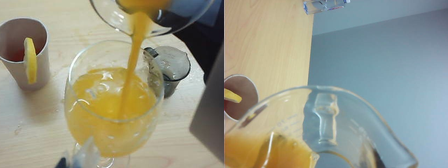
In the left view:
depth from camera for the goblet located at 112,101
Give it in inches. 7.7 inches.
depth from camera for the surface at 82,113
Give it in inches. 7.2 inches.
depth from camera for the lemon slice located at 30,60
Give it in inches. 10.3 inches.
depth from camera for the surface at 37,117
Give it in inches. 13.9 inches.
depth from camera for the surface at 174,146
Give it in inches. 13.9 inches.
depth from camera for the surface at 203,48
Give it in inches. 6.1 inches.
